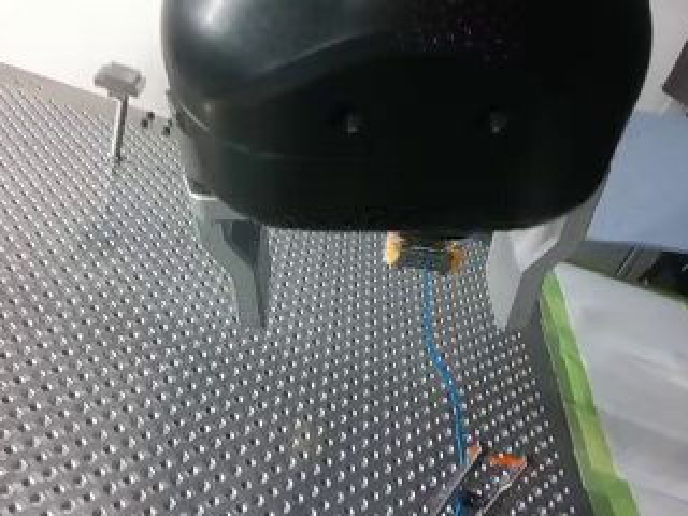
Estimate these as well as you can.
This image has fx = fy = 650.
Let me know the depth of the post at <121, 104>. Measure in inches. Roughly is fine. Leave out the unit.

29

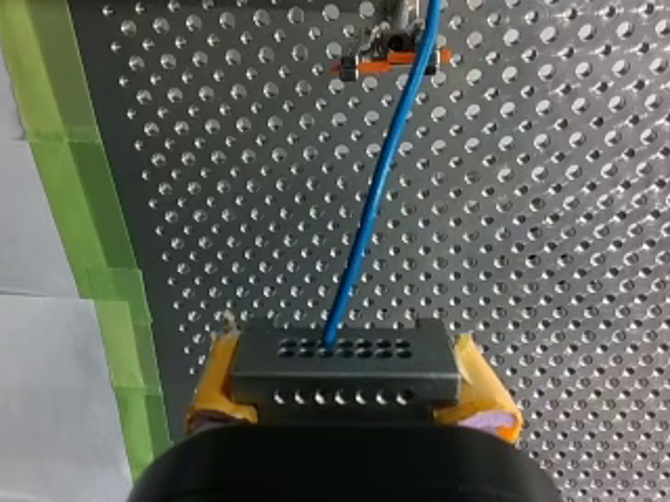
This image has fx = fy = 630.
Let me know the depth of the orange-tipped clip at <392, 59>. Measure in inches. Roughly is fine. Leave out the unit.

8

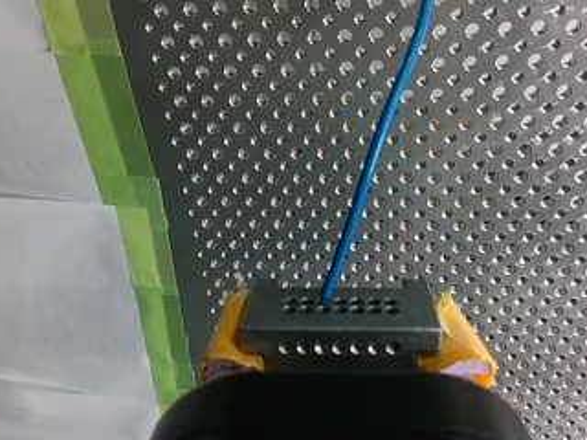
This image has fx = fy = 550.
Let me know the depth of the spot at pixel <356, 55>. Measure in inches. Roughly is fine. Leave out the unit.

14

